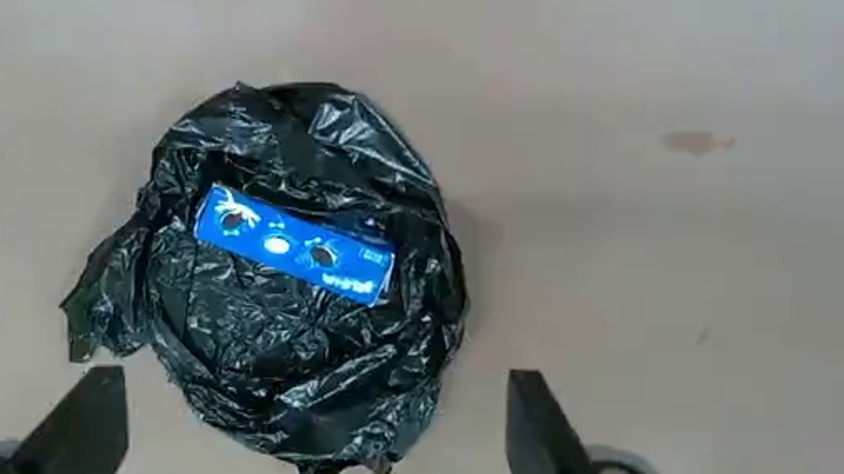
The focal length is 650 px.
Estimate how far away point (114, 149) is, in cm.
62.8
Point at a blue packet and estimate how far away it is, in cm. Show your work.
Pixel: (296, 244)
Edges: (200, 209), (388, 278)
Size in the image = sqrt((388 - 200)^2 + (278 - 209)^2) = 200 px
Real size ≈ 17.9 cm
Depth = focal length * real size / size in the image = 650 * 17.9 / 200 = 58.2 cm
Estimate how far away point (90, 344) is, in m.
0.662
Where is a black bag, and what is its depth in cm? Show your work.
Pixel: (302, 388)
Edges: (212, 425), (381, 111)
Size in the image = sqrt((381 - 212)^2 + (425 - 111)^2) = 357 px
Real size ≈ 35.8 cm
Depth = focal length * real size / size in the image = 650 * 35.8 / 357 = 65.2 cm
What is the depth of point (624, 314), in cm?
65.9
